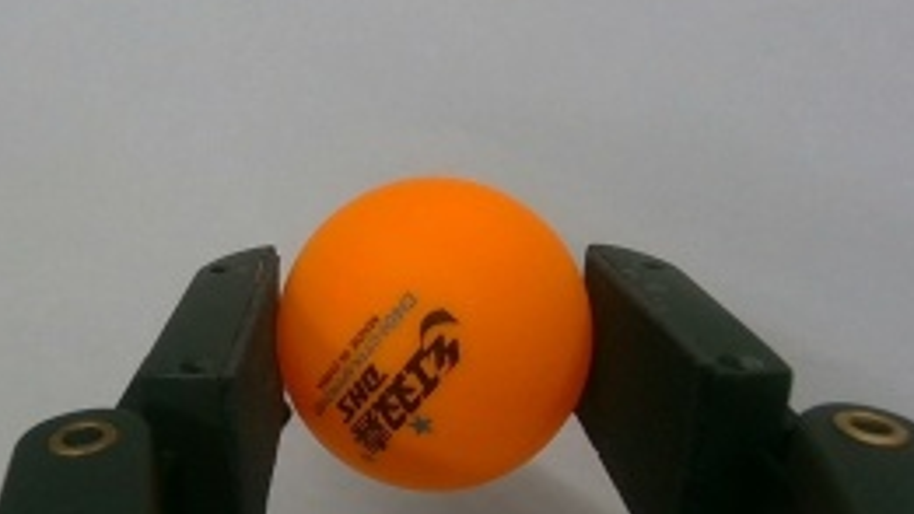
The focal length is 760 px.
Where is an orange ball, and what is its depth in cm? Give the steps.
Location: (432, 326)
Edge pixels: (278, 333), (590, 333)
Apparent span = 590 - 278 = 312 px
Real span: about 3.9 cm
Distance from the camera = focal length * real span / apparent span = 760 * 3.9 / 312 = 9.5 cm
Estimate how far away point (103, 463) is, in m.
0.068
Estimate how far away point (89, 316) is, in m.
0.172
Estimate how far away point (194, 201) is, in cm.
18.4
